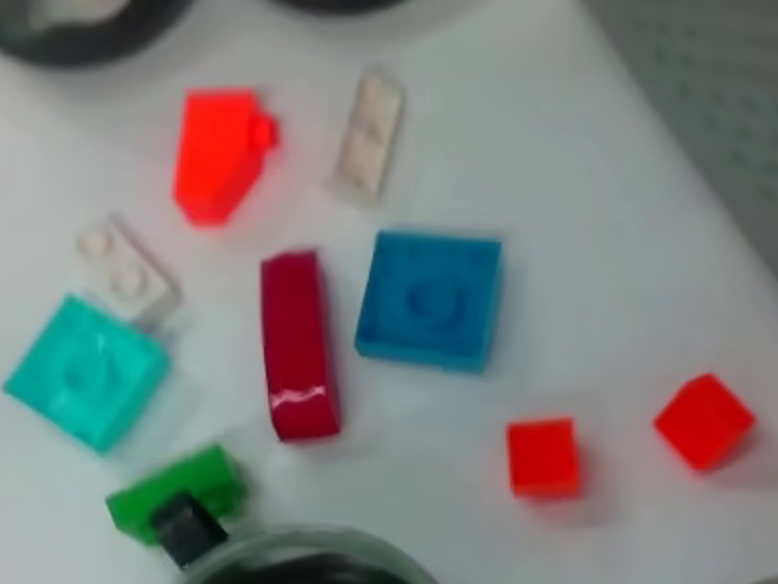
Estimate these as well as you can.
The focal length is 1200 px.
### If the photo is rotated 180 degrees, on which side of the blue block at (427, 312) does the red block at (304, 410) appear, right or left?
Right

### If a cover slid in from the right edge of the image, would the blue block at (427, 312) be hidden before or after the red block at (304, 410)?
Before

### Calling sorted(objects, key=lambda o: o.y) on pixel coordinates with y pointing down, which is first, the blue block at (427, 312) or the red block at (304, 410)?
The blue block

